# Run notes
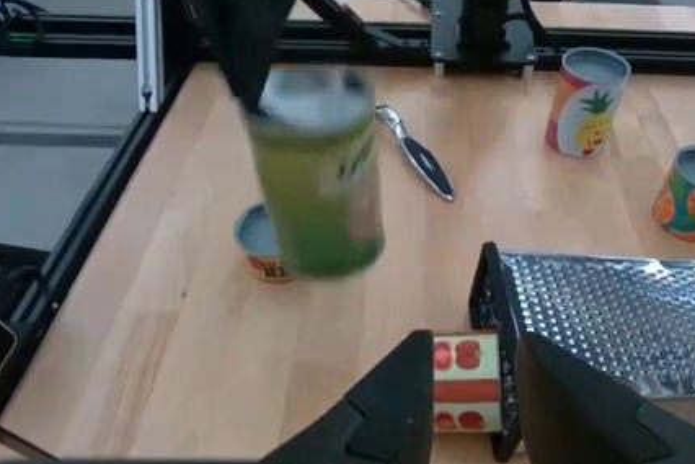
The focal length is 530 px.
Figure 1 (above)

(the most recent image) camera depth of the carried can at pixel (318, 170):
25.7 cm
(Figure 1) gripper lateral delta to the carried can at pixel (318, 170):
left: 6.3 cm
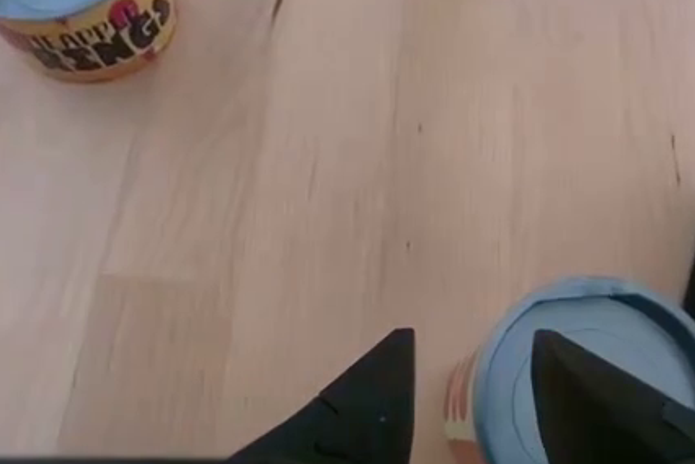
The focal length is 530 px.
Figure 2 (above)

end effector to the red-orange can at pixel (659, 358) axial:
0.7 cm
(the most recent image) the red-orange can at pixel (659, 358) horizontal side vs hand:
right
